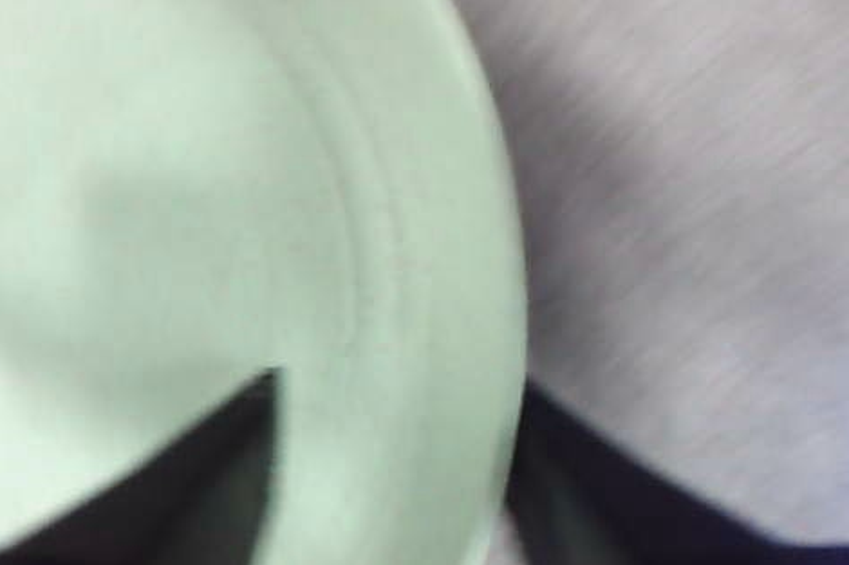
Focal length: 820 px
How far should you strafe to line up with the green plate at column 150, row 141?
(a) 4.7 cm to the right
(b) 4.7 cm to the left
(b) 4.7 cm to the left
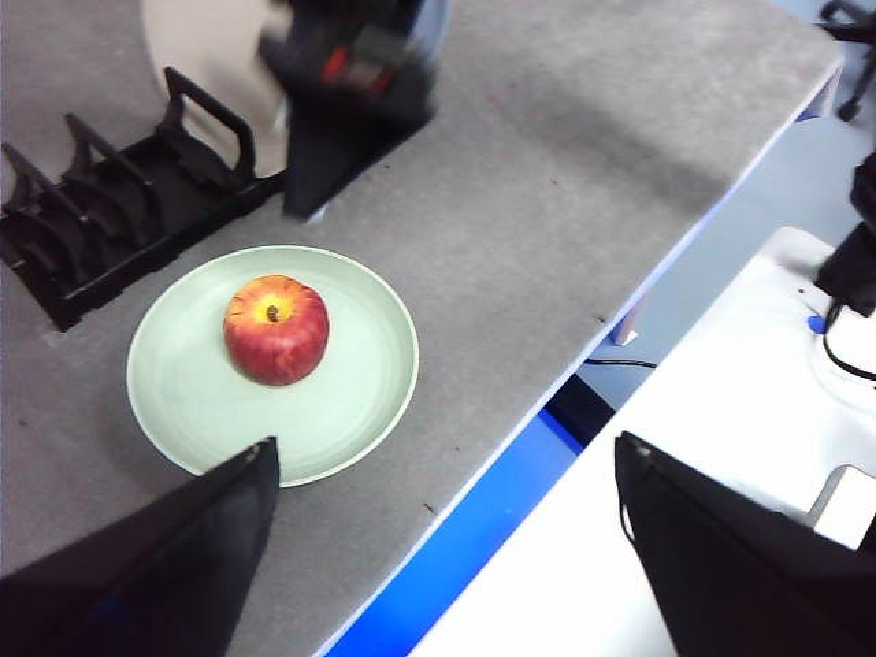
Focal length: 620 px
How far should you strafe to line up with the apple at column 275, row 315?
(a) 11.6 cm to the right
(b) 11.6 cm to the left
(b) 11.6 cm to the left
